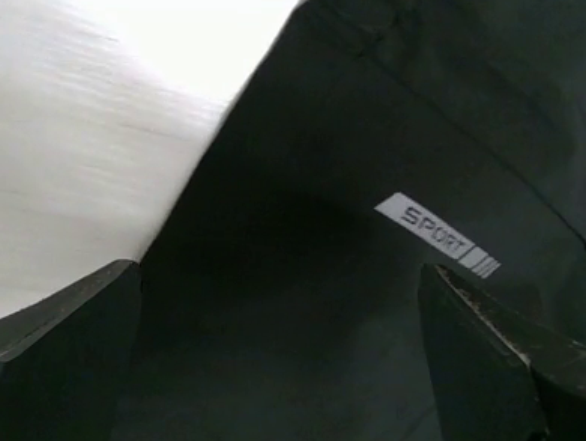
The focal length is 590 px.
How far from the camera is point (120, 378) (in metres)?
0.137

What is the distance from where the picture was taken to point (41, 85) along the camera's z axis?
0.464ft

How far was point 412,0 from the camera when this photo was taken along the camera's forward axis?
6.33 inches

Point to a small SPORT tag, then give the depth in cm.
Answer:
(437, 237), 20.3 cm

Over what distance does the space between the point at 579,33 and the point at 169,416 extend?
0.185m

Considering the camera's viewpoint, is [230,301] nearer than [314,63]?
No

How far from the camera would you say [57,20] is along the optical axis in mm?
136

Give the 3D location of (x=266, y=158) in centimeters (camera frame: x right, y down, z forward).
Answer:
(-0.7, -1.8, 16.8)

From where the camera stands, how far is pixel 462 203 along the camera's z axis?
200mm

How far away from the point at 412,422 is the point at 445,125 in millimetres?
126

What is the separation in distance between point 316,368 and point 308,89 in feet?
0.335

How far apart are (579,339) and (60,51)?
9.43 inches

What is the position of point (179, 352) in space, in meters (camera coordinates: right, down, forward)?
(-0.036, 0.042, 0.188)

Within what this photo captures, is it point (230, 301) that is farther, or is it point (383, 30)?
point (230, 301)

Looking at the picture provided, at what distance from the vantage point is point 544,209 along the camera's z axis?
21.4 cm

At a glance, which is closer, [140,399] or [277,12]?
[277,12]

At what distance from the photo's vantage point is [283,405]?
215 mm

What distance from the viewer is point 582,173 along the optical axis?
215 millimetres
